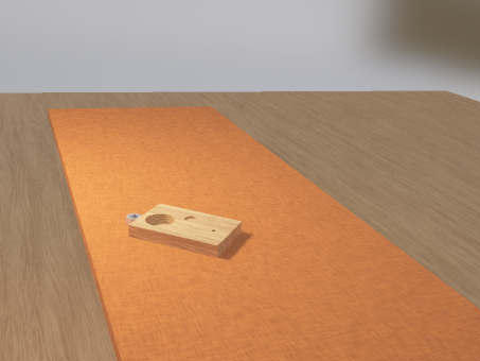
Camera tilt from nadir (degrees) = 70
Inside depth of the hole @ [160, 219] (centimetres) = 1.9
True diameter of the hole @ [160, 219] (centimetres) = 5.4
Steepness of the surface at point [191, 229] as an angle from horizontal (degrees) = 0
